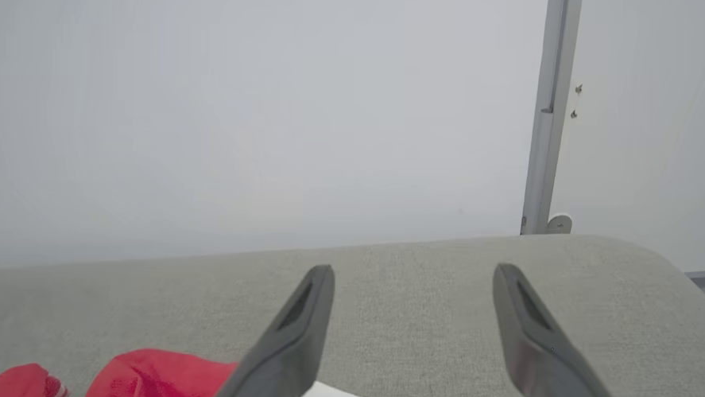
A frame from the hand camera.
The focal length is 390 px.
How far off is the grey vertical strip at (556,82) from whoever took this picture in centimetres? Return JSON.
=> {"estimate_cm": 55.5}
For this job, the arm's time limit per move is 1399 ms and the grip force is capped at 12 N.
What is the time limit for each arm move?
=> 1399 ms
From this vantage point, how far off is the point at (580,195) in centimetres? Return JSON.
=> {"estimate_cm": 66.1}
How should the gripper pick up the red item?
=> Pinch it gently and lift slowly
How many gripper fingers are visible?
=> Two fingers
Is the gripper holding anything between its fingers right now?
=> No, the fingers are open with nothing gripped between them.
